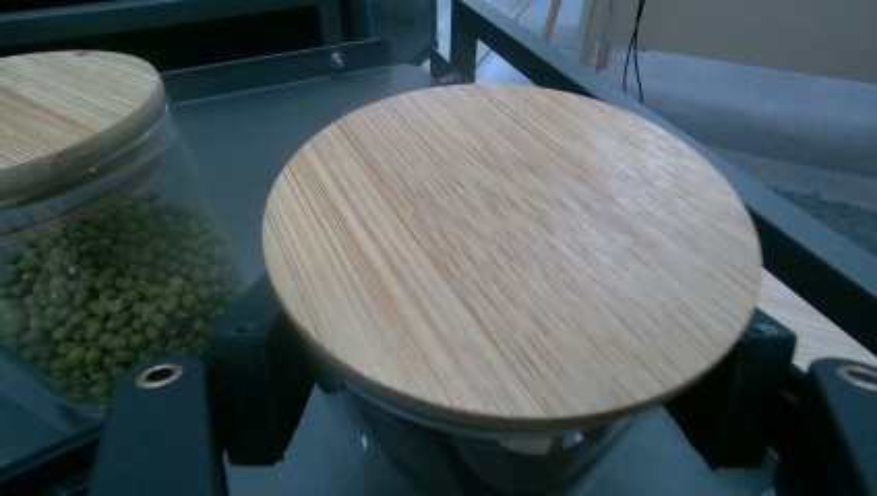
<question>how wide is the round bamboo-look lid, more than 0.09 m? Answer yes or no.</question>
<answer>no</answer>
